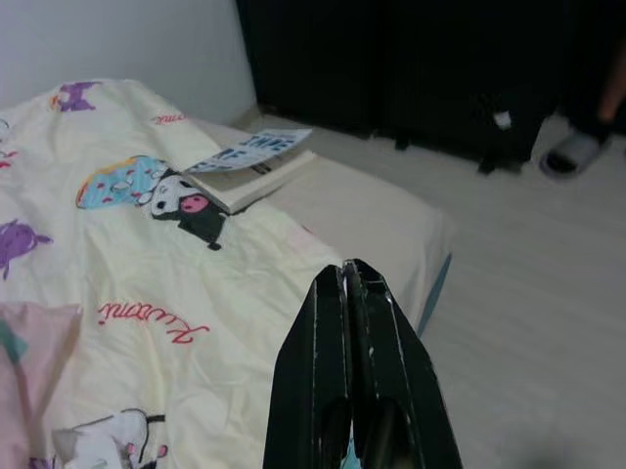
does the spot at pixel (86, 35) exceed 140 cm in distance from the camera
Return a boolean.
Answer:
False
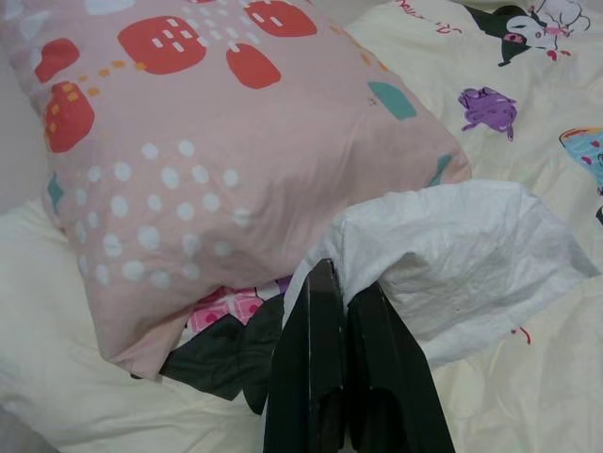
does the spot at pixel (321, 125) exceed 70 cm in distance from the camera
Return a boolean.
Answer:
False
